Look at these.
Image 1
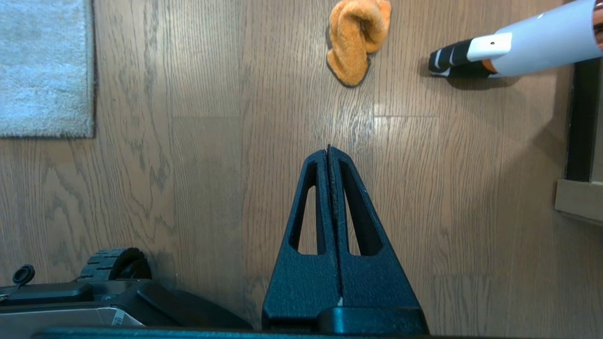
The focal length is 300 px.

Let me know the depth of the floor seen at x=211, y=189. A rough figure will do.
23 in.
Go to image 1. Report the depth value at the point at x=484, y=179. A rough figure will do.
23 in.
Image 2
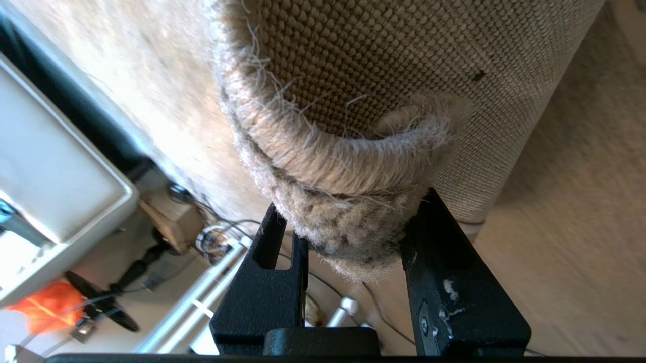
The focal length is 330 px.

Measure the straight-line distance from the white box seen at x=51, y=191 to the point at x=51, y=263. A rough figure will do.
10 in.
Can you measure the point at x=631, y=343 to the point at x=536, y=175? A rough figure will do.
13 in.
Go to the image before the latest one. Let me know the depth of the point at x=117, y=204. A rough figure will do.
23 in.
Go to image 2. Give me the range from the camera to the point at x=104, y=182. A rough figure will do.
47 in.
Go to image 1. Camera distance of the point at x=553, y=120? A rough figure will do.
23 in.
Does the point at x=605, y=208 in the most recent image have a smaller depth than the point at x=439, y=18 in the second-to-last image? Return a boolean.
True
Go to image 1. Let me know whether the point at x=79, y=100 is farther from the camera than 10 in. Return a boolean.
True
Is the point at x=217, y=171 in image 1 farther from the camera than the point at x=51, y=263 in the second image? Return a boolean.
False
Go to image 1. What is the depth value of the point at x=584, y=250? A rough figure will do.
24 in.
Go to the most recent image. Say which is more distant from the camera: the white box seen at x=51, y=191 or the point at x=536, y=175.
The white box seen at x=51, y=191.
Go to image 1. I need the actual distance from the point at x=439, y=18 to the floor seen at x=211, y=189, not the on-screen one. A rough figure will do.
21 in.
